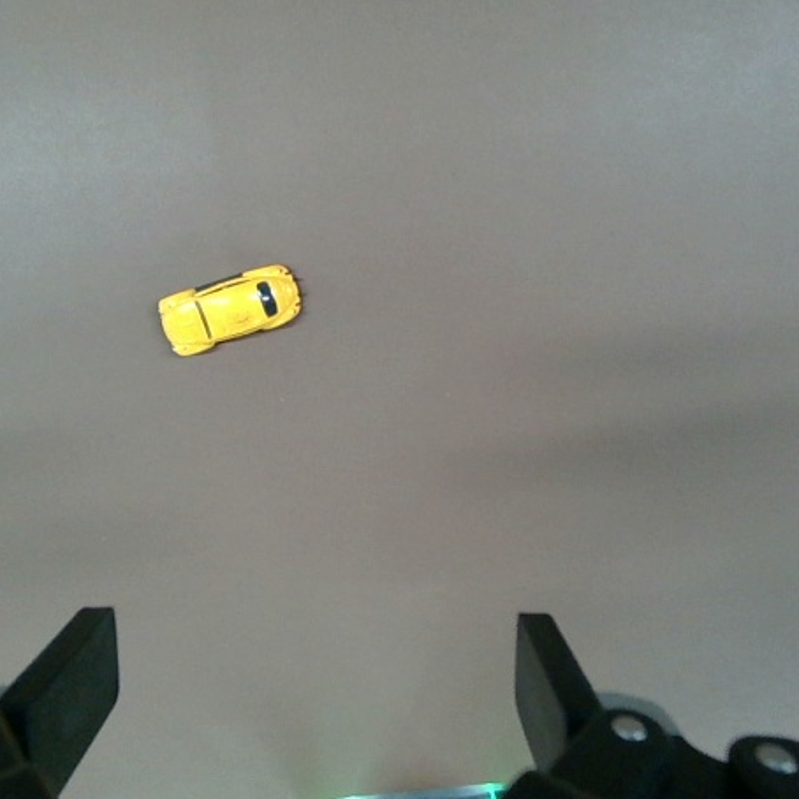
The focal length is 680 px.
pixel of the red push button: No red push button visible.
